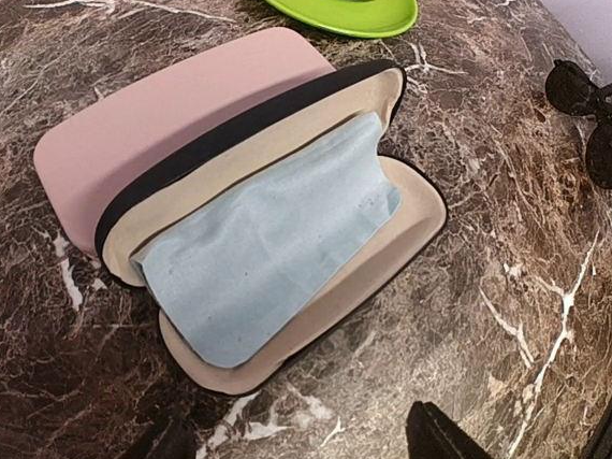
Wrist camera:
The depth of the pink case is 149 mm.
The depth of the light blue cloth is 158 mm.
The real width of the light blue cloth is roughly 62 mm.
